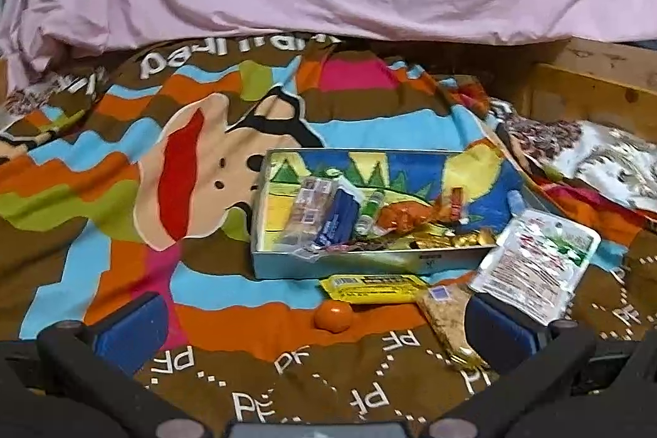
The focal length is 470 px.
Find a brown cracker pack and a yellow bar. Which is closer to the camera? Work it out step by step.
Brown cracker pack: at (449, 316), depth ≈ 38.5 cm
Yellow bar: at (370, 286), depth ≈ 43.5 cm
Compare the depths: 38.5 < 43.5
Answer: brown cracker pack
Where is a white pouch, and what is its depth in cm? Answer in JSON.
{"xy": [536, 263], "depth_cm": 44.4}
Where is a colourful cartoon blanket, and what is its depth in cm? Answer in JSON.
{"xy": [62, 200], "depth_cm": 44.8}
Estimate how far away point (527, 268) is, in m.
0.441
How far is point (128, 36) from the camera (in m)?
0.910
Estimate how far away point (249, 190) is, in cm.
63.5
